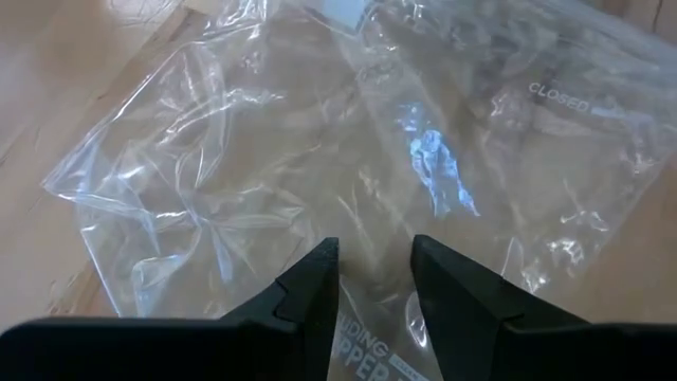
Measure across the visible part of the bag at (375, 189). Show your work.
True span: about 21.0 cm
Endpoints: (48, 189), (643, 189)
Apparent span = 643 - 48 = 595 px
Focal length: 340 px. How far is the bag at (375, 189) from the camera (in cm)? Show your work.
Distance from the camera = focal length * true span / apparent span = 340 * 21.0 / 595 = 12.0 cm
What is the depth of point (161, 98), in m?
0.136
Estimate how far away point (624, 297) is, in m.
0.102
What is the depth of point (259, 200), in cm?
12.0
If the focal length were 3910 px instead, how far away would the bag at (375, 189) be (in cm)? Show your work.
Distance from the camera = focal length * true span / apparent span = 3910 * 21.0 / 595 = 138.0 cm
